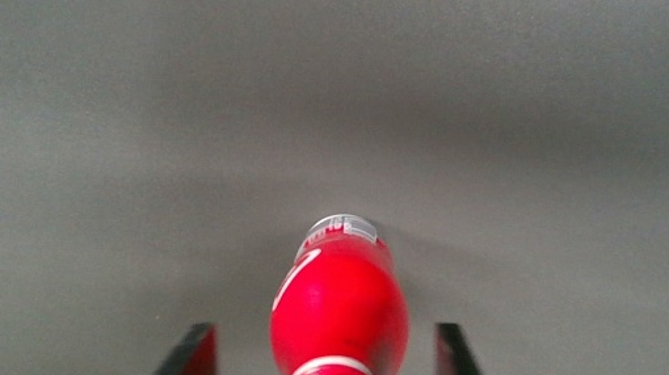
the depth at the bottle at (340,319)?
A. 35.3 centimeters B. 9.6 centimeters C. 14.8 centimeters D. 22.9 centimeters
C
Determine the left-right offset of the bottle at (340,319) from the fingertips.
right: 0.7 centimeters
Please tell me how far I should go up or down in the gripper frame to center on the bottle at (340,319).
up: 1.0 centimeters
